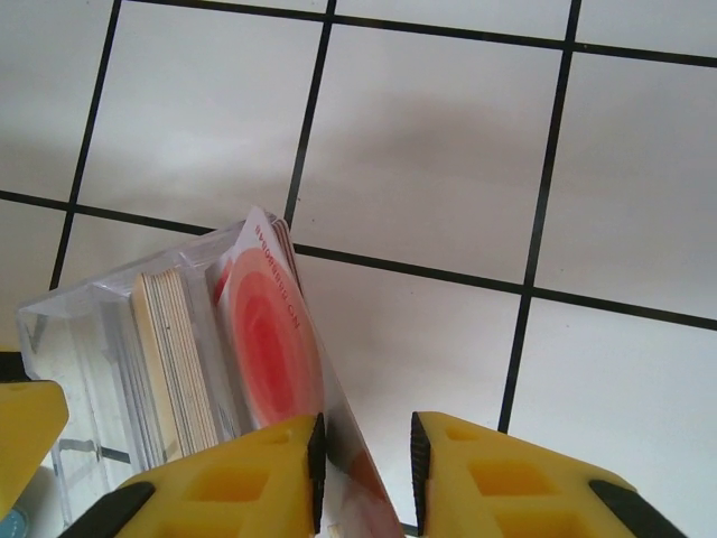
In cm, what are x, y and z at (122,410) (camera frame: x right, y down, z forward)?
(-9.9, 5.8, 18.5)

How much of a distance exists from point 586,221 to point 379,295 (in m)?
0.086

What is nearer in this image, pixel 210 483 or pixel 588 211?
pixel 210 483

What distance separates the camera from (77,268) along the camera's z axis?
19.4cm

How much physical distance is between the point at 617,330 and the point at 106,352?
20.9cm

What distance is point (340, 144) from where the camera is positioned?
0.606 ft

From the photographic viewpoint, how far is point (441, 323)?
0.176m

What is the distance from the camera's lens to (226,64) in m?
0.193

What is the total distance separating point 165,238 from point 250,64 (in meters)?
0.084

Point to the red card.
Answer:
(269,348)

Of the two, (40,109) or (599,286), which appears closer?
(599,286)

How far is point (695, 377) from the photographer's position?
16.4 centimetres

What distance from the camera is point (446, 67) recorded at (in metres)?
0.182

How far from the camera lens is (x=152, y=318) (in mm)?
125

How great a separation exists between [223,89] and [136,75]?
0.139 ft

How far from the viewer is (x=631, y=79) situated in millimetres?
173

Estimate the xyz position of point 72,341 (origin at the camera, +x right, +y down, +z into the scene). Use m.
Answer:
(-0.125, 0.029, 0.192)

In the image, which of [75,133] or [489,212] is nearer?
[489,212]
